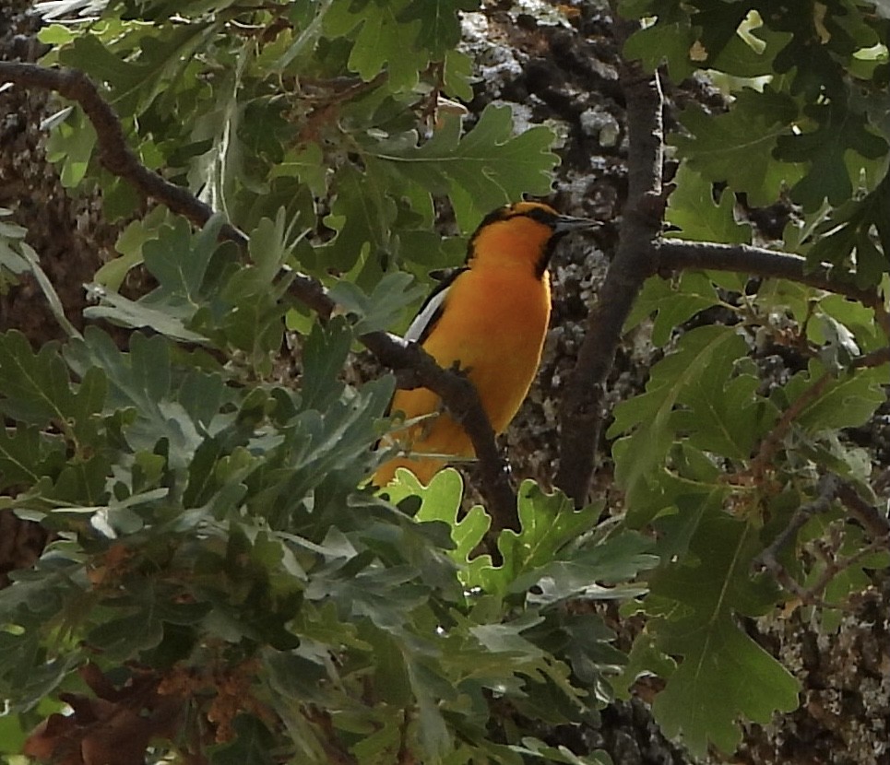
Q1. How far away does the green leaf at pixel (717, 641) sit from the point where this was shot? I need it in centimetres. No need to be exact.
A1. roughly 68 centimetres

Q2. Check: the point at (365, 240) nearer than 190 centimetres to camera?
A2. yes

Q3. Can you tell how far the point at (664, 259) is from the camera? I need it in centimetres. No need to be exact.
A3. roughly 78 centimetres

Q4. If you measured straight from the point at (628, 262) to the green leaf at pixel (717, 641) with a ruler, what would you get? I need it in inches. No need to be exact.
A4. roughly 6 inches

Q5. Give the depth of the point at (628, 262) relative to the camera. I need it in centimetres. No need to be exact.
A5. roughly 79 centimetres

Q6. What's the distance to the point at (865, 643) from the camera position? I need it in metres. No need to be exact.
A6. roughly 0.82 metres

